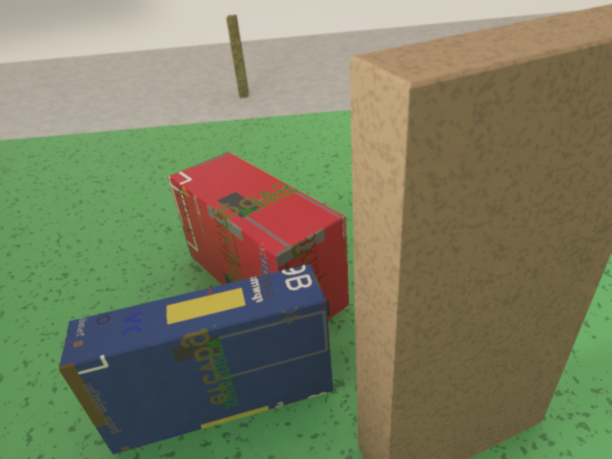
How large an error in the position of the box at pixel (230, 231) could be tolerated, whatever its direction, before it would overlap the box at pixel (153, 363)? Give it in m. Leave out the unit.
0.008
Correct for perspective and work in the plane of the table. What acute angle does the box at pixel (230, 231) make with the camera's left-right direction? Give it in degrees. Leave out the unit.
50
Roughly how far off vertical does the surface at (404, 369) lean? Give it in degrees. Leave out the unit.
0
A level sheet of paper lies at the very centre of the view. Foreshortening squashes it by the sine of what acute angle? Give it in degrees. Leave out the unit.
36
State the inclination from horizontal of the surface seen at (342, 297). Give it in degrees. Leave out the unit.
90
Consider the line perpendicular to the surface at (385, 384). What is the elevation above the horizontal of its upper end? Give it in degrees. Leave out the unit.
0
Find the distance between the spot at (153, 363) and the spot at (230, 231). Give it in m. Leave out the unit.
0.084
